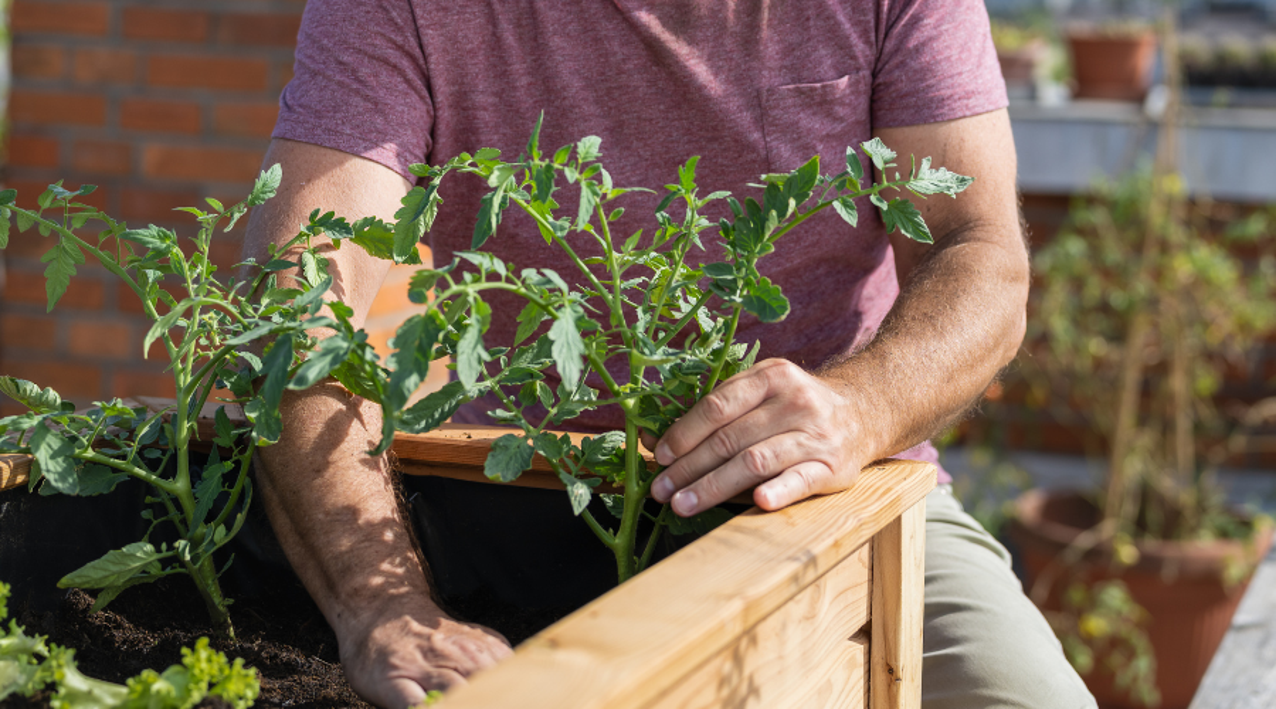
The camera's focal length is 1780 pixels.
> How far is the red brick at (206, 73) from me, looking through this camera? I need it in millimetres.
3027 millimetres
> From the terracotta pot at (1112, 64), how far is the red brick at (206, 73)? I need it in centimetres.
217.5 centimetres
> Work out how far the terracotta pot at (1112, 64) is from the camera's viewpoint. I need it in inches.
163.7 inches
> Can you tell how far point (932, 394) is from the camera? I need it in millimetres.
1765 millimetres
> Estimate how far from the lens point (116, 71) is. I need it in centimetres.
307.4 centimetres
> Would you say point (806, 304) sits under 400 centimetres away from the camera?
yes
